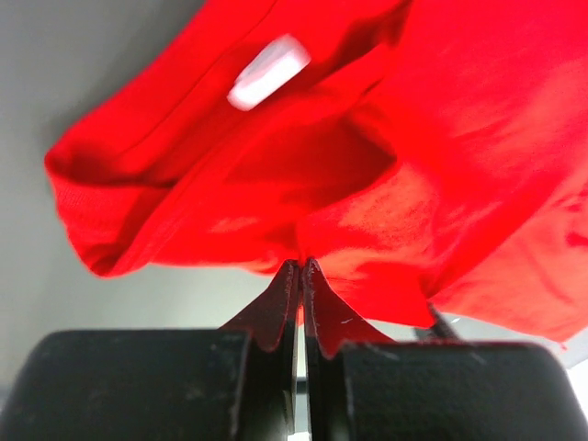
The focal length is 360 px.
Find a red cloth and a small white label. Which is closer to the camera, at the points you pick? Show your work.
Red cloth: pixel (417, 163), depth ~ 16.6 cm
Small white label: pixel (285, 57), depth ~ 11.7 cm
Compare the depths: 11.7 < 16.6
Answer: small white label
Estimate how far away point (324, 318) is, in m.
0.09
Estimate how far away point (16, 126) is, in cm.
12.5
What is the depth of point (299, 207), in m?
0.17
